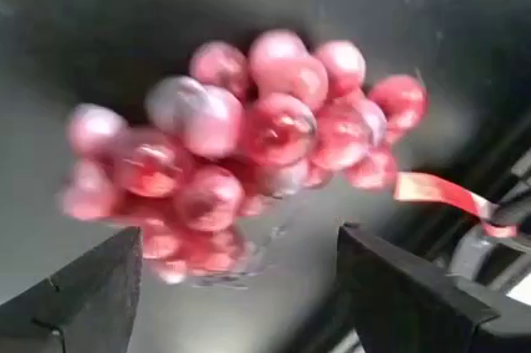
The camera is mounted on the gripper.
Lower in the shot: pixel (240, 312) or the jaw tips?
pixel (240, 312)

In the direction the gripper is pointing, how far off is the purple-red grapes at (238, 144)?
about 1.7 centimeters

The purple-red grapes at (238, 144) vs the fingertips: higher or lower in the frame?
higher

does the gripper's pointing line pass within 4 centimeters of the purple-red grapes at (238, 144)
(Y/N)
Y

